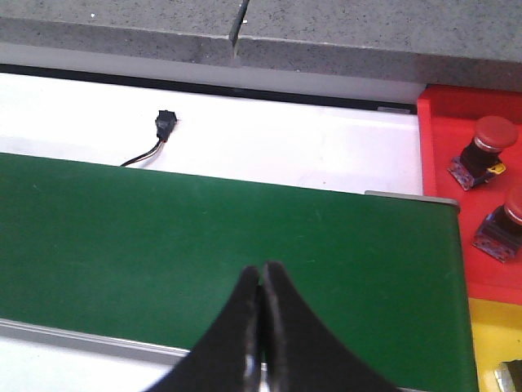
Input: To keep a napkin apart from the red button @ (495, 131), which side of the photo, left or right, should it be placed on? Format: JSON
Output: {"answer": "left"}
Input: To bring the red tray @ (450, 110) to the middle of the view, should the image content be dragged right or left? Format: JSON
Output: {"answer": "left"}
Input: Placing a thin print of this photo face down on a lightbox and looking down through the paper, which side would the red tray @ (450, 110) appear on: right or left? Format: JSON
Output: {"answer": "left"}
